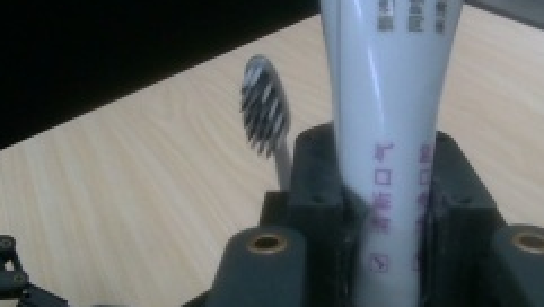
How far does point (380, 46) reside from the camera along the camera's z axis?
0.225 ft

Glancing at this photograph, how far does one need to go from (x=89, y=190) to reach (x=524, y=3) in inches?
77.80

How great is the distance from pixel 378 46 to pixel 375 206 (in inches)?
1.00

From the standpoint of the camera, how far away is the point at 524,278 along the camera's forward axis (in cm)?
6.0

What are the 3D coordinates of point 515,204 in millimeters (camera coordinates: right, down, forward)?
(164, 34, 316)

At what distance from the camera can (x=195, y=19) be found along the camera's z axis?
2.166 feet

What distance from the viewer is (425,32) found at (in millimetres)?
68

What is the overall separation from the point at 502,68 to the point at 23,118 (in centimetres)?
54.4

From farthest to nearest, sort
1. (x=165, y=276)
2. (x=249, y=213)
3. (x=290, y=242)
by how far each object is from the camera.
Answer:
(x=249, y=213), (x=165, y=276), (x=290, y=242)

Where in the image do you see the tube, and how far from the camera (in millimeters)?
(398, 30), 68 millimeters

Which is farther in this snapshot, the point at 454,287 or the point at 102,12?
the point at 102,12

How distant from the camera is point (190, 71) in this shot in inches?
21.77

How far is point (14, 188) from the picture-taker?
0.457 metres

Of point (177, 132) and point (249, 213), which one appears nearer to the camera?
point (249, 213)

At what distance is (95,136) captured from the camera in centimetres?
49.2

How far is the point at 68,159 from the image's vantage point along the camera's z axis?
47.3 cm

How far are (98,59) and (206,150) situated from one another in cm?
27.4

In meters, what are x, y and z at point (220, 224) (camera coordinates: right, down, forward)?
(-0.036, 0.051, 0.365)
